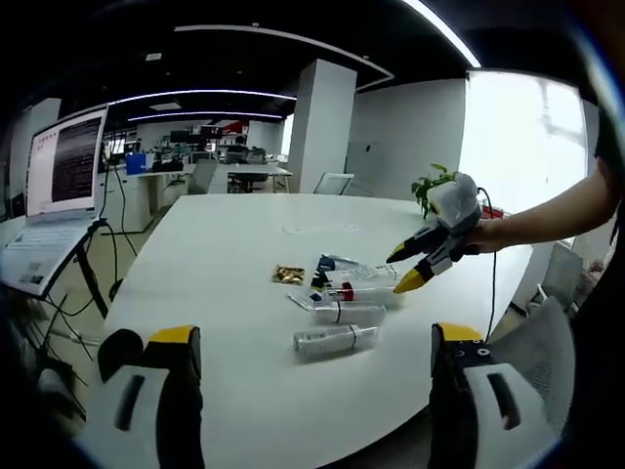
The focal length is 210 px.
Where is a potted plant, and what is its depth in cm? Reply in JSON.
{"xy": [420, 188], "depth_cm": 108.4}
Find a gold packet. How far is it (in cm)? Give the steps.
Location: (291, 276)
Edge pixels: (274, 273), (303, 277)
Span in pixels = √((303 − 274)² + (277 − 273)²) = 29 px
Physical span ≈ 6.4 cm
Depth = focal length × physical span ÷ span in pixels = 210 × 6.4 ÷ 29 = 46.3 cm
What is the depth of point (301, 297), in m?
0.370
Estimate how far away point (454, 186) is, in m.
0.243
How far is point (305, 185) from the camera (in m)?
3.078
